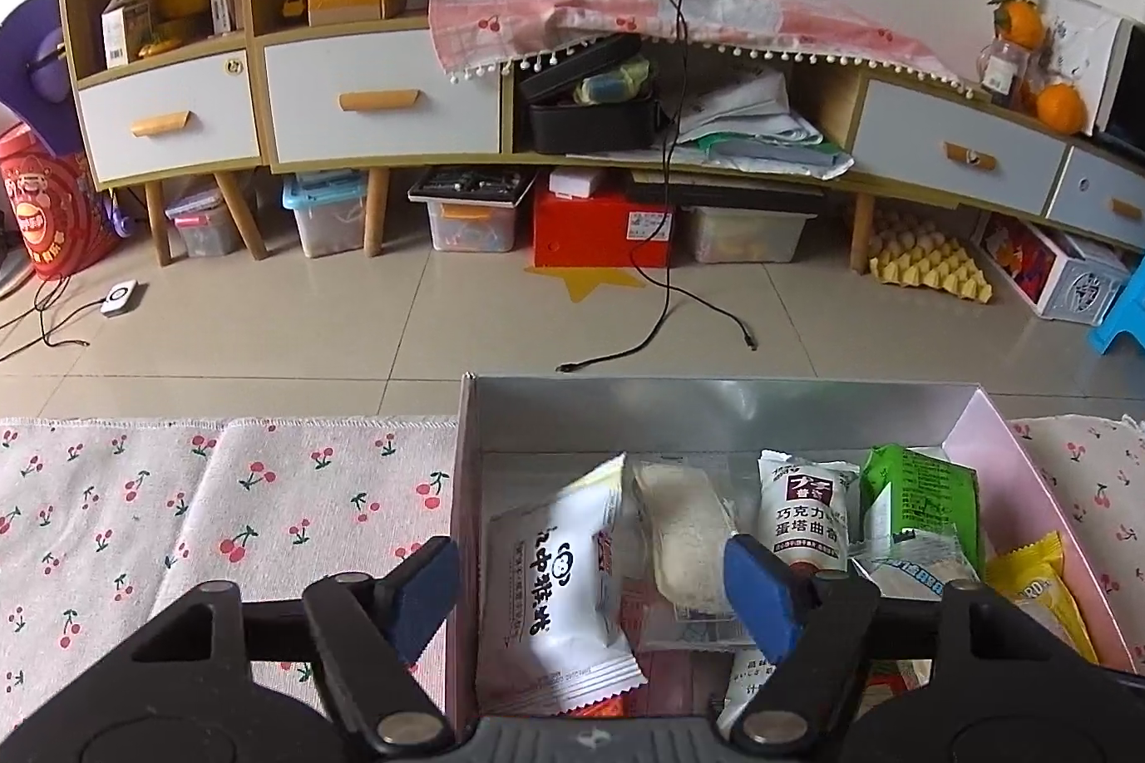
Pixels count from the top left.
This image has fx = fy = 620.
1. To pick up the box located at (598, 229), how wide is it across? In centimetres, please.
around 12.4 cm
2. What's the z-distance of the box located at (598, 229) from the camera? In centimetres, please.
around 94.4 cm
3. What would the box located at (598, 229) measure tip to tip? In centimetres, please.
around 21.6 cm
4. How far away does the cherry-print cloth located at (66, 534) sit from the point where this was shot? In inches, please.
around 8.1 in
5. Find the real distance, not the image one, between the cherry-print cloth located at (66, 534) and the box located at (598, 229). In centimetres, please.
around 84.9 cm
